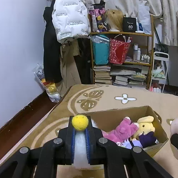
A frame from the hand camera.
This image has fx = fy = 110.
### What is the depth value of the pink plush at 119,129? Reply in plain English.
The camera sees the pink plush at 119,129 at a depth of 299mm.

### How far off is the crowded shelf at 130,62 from the yellow plush at 145,126? Reply in plain English.
The Euclidean distance from the yellow plush at 145,126 to the crowded shelf at 130,62 measures 996mm.

### I need the actual distance from the open cardboard box at 161,135 to the hanging white jacket at 70,13, not the on-screen one. Reply in plain English.
The actual distance between the open cardboard box at 161,135 and the hanging white jacket at 70,13 is close to 1016mm.

### What's the distance from my viewpoint to the open cardboard box at 161,135? Reply in plain English.
The depth of the open cardboard box at 161,135 is 227mm.

### Estimate the real-world distance between the tan patterned bedspread at 135,99 and the pink plush at 119,129. Reply in plain English.
The vector from the tan patterned bedspread at 135,99 to the pink plush at 119,129 has a length of 299mm.

### Of the two, the crowded shelf at 130,62 and the tan patterned bedspread at 135,99, which is closest to the camera? Reply in plain English.
The nearer to the camera, of the crowded shelf at 130,62 and the tan patterned bedspread at 135,99, is the tan patterned bedspread.

### Before I do anything, I need to know how wide the yellow pompom at 79,121 is. Reply in plain English.
The true width of the yellow pompom at 79,121 is 16mm.

